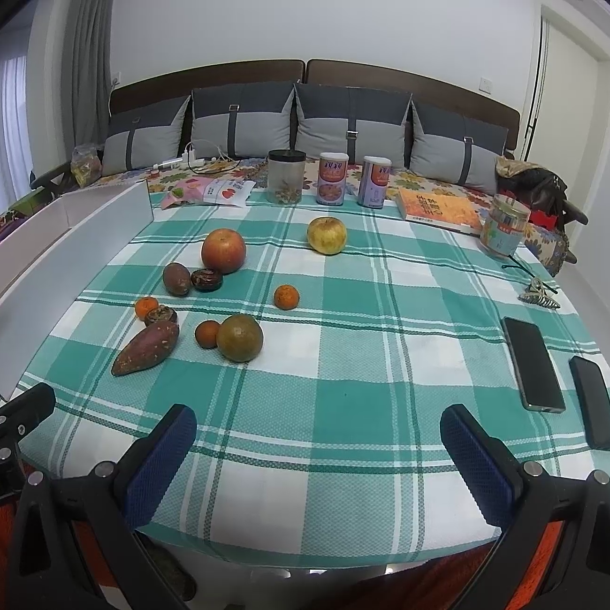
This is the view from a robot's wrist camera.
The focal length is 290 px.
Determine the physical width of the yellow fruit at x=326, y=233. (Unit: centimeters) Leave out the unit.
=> 6.4
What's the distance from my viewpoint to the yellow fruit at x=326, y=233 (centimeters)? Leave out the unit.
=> 43.7
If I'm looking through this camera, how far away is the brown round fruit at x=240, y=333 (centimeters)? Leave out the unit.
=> 27.5
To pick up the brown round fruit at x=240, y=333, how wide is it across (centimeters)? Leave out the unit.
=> 4.7
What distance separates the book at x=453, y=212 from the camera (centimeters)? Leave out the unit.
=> 61.9
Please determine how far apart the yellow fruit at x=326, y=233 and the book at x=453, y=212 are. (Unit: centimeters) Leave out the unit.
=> 39.3
